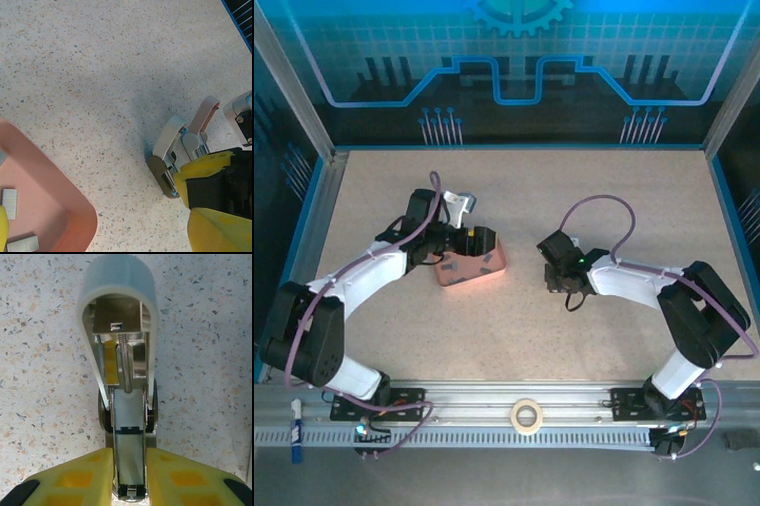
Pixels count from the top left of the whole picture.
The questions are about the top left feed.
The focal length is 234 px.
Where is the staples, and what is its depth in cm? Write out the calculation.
Pixel: (9, 203)
Opposite edges: (9, 188), (9, 219)
Apparent size = 219 − 188 = 31 px
Real size ≈ 2.6 cm
Depth = focal length × real size / apparent size = 234 × 2.6 / 31 = 19.6 cm
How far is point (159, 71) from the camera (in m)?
0.37
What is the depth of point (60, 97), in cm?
26.4
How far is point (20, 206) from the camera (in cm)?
20.6
